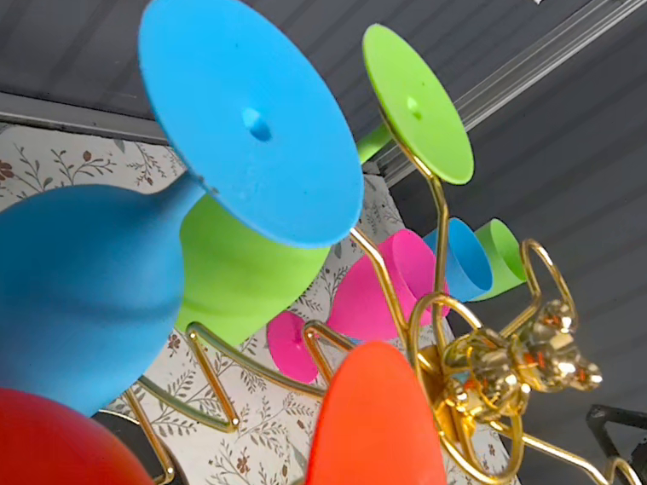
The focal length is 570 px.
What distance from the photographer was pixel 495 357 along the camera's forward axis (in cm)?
19.3

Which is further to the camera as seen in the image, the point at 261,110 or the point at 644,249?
the point at 644,249

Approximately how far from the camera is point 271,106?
0.542ft

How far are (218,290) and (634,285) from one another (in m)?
0.68

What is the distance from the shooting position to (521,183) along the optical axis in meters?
0.88

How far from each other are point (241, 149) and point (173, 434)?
1.169 feet

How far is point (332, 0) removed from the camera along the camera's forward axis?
0.58 meters

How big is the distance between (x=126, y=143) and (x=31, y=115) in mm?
87

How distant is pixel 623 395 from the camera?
790 millimetres

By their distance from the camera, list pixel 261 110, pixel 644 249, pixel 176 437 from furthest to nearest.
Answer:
pixel 644 249 → pixel 176 437 → pixel 261 110

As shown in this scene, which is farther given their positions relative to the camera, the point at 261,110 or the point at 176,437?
the point at 176,437

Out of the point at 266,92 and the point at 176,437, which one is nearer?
the point at 266,92

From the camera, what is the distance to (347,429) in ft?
0.30

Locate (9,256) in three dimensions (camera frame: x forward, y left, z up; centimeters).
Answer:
(19.0, 10.3, -0.5)

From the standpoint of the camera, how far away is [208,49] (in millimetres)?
154

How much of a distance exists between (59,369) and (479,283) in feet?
1.67

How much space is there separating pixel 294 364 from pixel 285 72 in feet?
1.43

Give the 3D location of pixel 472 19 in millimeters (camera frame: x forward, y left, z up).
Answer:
(714, -185, 256)

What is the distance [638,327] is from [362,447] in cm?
81.0

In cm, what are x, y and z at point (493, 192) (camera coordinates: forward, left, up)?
(90.4, -27.0, 7.3)

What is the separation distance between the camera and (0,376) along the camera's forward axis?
0.19 meters

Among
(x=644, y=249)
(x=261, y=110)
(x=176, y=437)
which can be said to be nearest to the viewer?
(x=261, y=110)

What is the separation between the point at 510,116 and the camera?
0.89 metres
